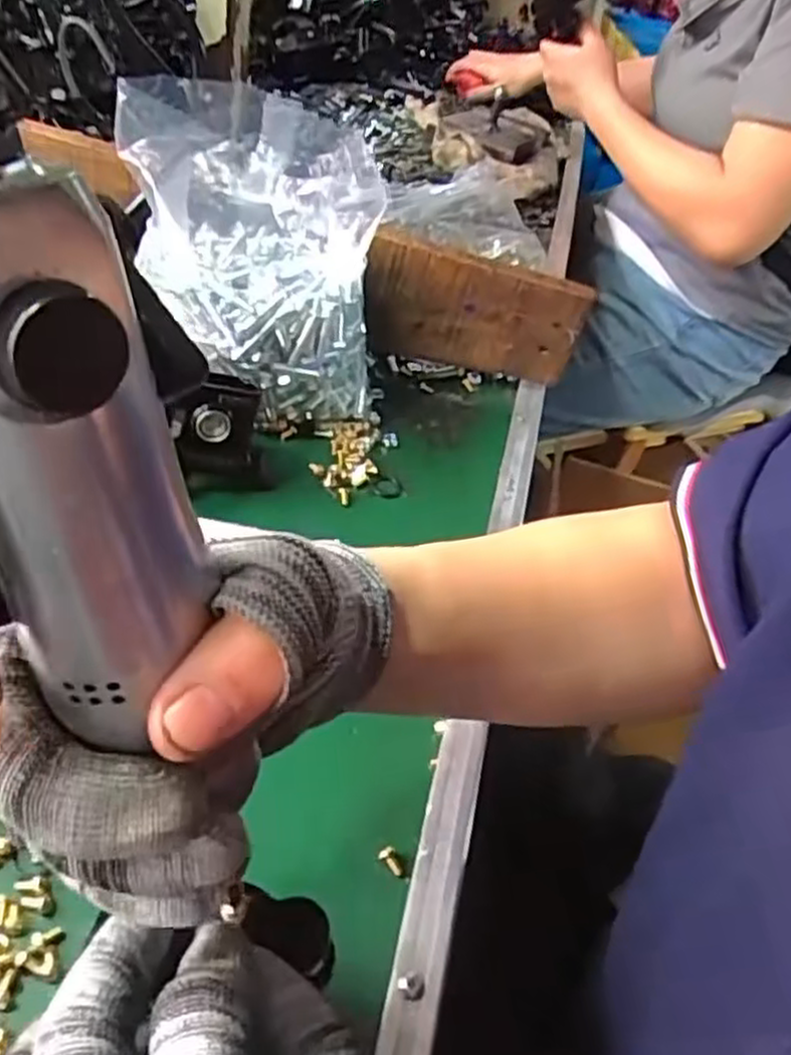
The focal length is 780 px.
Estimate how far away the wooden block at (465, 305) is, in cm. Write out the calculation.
Edge pixels: (364, 281), (573, 345)
Actual span ≈ 14.9 cm
Span in the image = √((573 - 364)² + (345 - 281)²) = 219 px
Depth = focal length × actual span / span in the image = 780 × 14.9 / 219 = 53.1 cm
